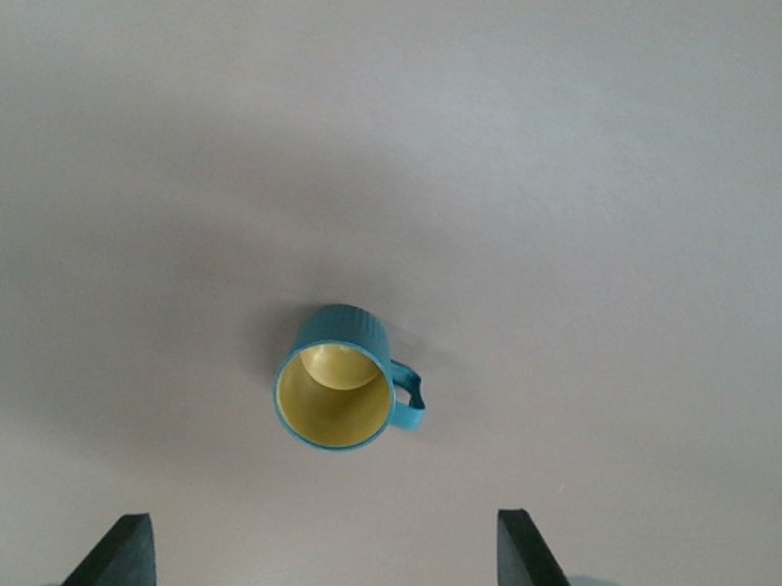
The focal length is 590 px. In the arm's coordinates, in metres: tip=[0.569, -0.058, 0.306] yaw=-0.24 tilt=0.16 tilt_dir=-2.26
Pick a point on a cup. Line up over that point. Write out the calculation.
Cup: pixel (338, 381)
Going straight down, the gripper lands at: (374, 281)
Offset right in the image ≈ -0.030 m
Offset up in the image ≈ -0.081 m
Image right, in the arm's axes = (cos(yaw), sin(yaw)) = (cos(-0.24), sin(-0.24)) = (0.971, -0.238)
Image up, in the arm's axes = (-sin(yaw), cos(yaw)) = (0.238, 0.971)
Move = offset right × image right + offset up × image up = -0.030 × (0.971, -0.238) + (-0.081) × (0.238, 0.971) = (-0.048, -0.072) m
New position = tip + move = (0.569, -0.058) + (-0.048, -0.072) = (0.521, -0.130) m
Length of the move = √((-0.048)² + (-0.072)²) = 0.087 m
Already lined up (within 0.02 m)? 0.087 ≥ 0.02, so no
